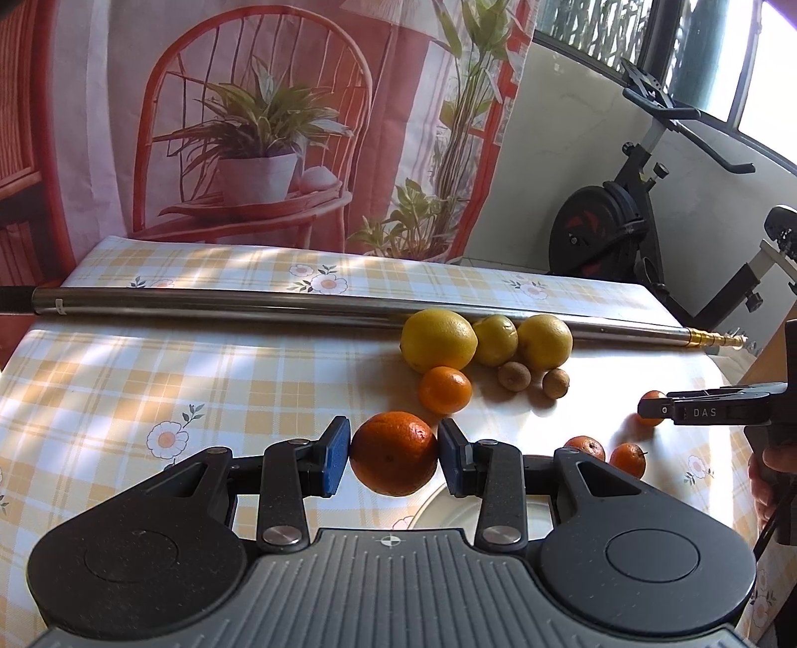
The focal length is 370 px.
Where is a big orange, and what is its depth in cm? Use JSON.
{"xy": [394, 448], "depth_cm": 13.2}
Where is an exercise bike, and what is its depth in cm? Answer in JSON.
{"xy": [604, 235], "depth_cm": 111.5}
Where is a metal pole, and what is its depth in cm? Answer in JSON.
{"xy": [109, 302], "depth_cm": 27.2}
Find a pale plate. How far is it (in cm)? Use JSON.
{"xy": [441, 511], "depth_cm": 20.1}
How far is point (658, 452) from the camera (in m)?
0.286
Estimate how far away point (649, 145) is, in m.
0.886
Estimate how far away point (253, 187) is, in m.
0.542
